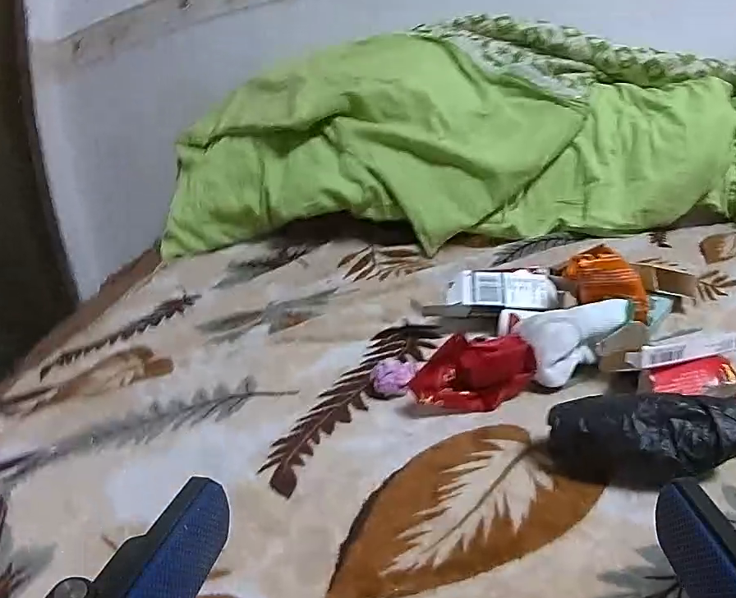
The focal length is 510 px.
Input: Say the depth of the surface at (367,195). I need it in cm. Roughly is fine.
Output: 66 cm
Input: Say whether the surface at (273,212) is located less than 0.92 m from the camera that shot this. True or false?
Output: True
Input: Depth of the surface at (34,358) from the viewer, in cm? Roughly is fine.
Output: 54 cm
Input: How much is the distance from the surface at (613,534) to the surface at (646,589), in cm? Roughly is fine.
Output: 4 cm
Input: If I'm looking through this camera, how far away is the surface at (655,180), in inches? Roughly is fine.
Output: 25 in
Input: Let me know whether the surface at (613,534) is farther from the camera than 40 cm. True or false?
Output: False
